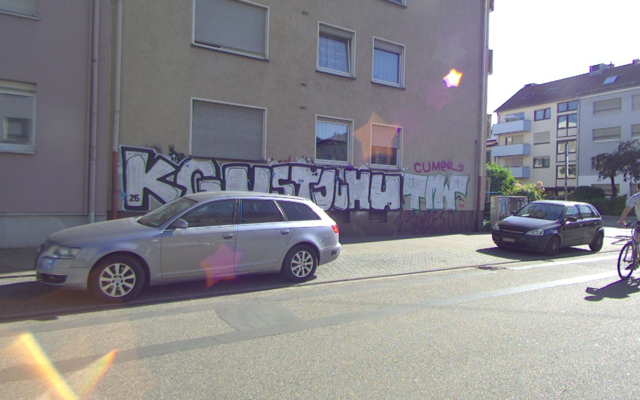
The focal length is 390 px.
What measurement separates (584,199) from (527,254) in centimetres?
3179

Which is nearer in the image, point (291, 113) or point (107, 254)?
point (107, 254)

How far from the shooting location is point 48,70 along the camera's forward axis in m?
8.44

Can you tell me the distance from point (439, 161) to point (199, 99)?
8887mm

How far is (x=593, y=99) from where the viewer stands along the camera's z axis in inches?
1650

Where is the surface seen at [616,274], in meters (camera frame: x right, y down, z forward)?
(5.80, 1.40, 7.77)

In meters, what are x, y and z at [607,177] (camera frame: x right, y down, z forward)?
(26.63, -2.02, 36.49)

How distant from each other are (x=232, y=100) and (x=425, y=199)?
25.4 ft

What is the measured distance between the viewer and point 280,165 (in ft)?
37.1

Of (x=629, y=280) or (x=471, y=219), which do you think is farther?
(x=471, y=219)

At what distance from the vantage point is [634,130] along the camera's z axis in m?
38.8

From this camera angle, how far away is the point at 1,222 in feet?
26.8

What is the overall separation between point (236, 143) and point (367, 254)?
461 centimetres

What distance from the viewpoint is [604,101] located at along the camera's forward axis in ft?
135

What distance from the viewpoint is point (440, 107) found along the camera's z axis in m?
14.6

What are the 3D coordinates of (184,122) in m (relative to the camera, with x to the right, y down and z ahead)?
(-3.46, -1.90, 9.99)

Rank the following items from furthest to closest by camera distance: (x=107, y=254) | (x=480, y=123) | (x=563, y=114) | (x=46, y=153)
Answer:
(x=563, y=114) → (x=480, y=123) → (x=46, y=153) → (x=107, y=254)

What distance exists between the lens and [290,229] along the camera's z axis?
6733 millimetres

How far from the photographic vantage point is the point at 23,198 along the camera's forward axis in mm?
8295

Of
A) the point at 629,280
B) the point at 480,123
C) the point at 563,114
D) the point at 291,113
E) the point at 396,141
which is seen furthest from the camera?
the point at 563,114

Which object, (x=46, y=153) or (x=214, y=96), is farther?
(x=214, y=96)

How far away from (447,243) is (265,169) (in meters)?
5.68

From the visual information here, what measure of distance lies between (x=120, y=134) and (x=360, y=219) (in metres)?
7.39
